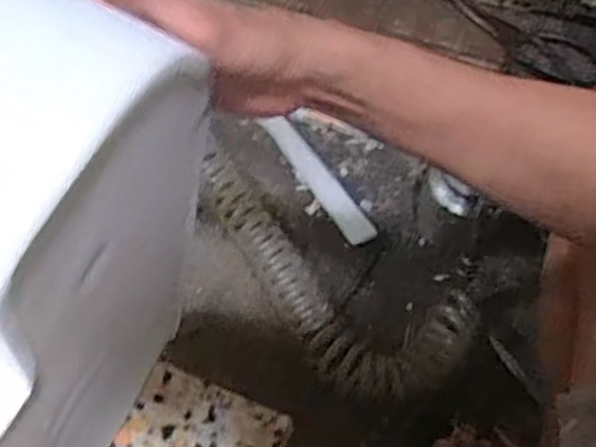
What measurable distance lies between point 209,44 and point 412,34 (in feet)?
1.833

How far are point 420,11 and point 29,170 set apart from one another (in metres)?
0.681

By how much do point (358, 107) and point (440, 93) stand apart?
4.4 cm

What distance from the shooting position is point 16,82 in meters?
0.334

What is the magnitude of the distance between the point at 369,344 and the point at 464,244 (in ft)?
0.582

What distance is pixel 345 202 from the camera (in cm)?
91.9

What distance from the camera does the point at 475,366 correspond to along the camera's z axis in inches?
30.57

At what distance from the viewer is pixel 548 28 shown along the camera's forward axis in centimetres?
88.7

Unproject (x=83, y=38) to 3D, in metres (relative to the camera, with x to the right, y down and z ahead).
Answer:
(-0.101, -0.087, 0.335)

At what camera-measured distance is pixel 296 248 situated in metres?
0.880

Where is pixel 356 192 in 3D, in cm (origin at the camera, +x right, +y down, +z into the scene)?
(7.7, -4.0, 94.2)

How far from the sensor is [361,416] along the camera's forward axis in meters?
0.793

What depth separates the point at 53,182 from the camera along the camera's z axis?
13.43 inches

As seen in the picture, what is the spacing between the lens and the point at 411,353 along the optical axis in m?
0.785

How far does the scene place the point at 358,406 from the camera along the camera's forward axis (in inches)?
31.22

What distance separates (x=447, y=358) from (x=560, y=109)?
0.449 metres

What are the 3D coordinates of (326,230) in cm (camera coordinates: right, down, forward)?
(3.6, 1.0, 90.8)
